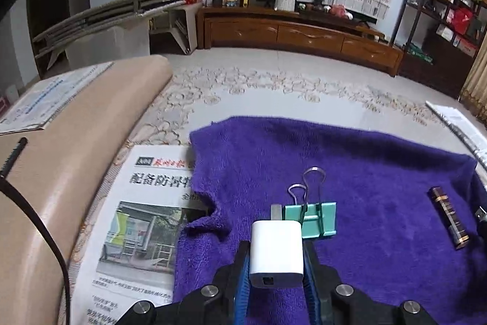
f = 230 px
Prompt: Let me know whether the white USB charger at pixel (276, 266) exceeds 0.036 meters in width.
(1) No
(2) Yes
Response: (1) No

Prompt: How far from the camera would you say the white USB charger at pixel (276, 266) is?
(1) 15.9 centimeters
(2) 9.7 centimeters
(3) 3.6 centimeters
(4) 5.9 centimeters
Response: (2) 9.7 centimeters

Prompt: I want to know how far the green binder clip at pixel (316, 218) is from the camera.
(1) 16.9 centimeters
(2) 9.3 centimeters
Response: (1) 16.9 centimeters

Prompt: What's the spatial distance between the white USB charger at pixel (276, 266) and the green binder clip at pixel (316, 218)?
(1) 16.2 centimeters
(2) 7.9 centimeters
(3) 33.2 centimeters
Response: (2) 7.9 centimeters

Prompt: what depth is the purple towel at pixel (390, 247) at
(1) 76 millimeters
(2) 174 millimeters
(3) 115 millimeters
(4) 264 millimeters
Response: (2) 174 millimeters

